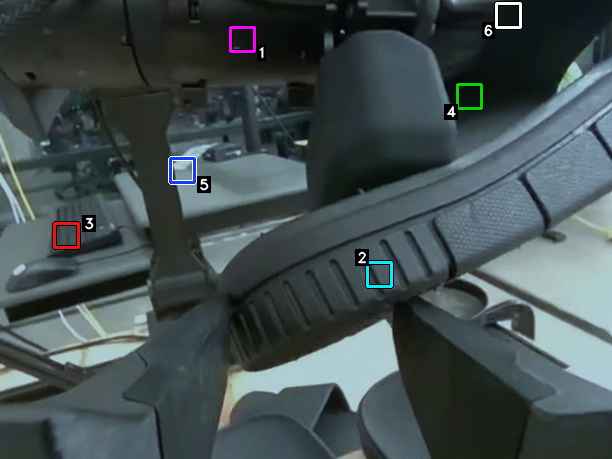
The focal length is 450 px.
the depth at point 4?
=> 15.5 cm
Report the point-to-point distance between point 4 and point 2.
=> 8.9 cm
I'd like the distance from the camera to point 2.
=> 9.7 cm
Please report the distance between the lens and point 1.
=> 17.0 cm
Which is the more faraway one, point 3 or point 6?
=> point 3
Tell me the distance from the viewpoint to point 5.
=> 130.2 cm
